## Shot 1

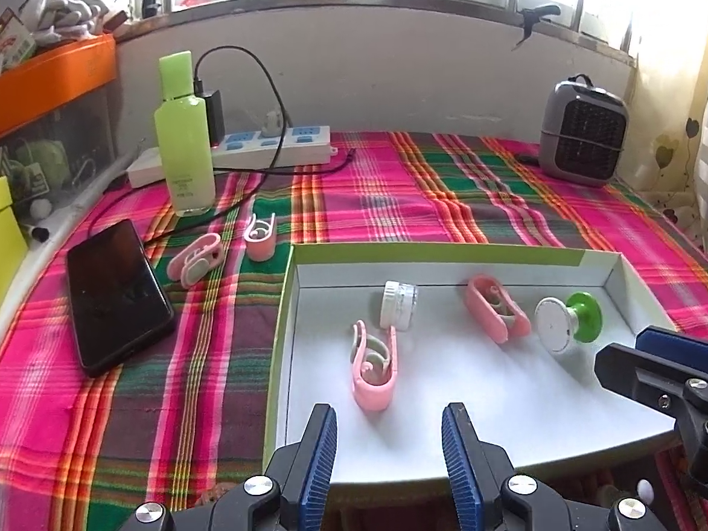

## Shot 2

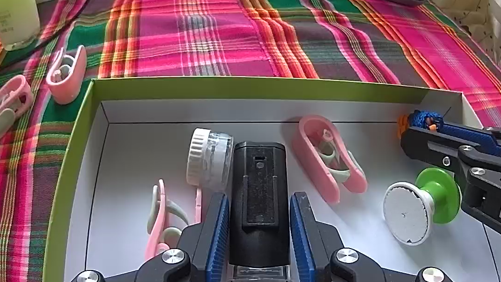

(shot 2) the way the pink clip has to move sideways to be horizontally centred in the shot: left.
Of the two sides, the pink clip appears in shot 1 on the right.
